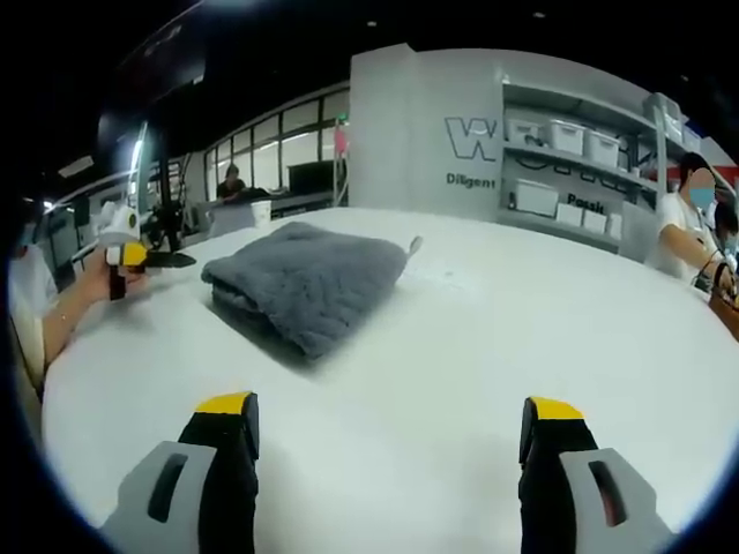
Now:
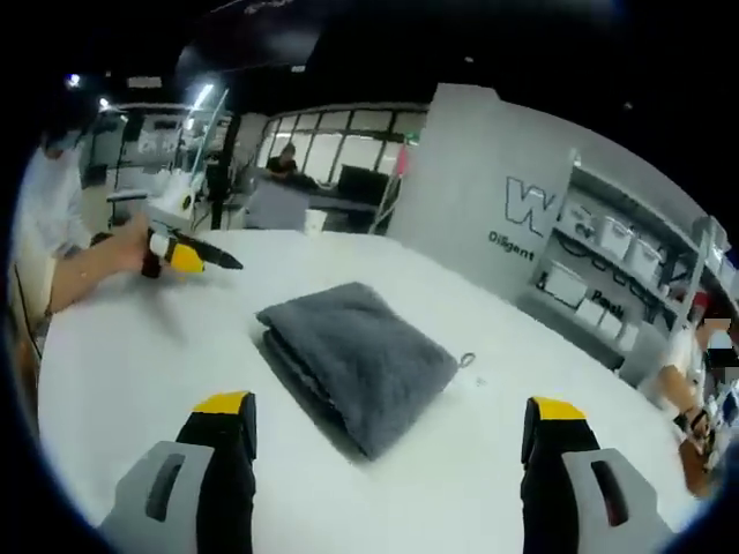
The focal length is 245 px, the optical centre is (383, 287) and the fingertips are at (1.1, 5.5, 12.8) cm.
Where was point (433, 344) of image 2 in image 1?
[376, 240]
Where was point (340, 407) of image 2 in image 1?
[274, 317]
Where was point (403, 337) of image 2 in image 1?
[342, 243]
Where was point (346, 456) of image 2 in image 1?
[294, 368]
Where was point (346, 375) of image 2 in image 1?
[280, 286]
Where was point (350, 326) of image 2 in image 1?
[286, 250]
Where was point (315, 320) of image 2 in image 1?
[251, 256]
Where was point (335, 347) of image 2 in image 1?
[267, 268]
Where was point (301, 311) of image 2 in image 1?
[239, 257]
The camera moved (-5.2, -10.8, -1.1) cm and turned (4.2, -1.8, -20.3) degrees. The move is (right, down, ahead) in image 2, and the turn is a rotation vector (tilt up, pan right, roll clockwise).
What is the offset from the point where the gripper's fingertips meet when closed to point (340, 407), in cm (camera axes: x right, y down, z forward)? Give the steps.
Match in image 1: (274, 317)
Lens distortion: too large to triangulate
Depth: about 20.0 cm
Right of the camera: about -3.9 cm
Down from the camera: about 10.9 cm
Offset = (right, down, depth) - fingertips = (-3.9, 10.9, 20.0) - (1.1, 5.5, 12.8) = (-5.0, 5.4, 7.2) cm
Between the fingers? no
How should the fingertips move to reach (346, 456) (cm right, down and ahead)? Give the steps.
Match in image 1: (294, 368)
Lens distortion: too large to triangulate
Depth: about 19.1 cm
Right of the camera: about -3.5 cm
Down from the camera: about 16.1 cm
Offset = (right, down, depth) - fingertips = (-3.5, 16.1, 19.1) - (1.1, 5.5, 12.8) = (-4.6, 10.6, 6.3) cm
Between the fingers? no
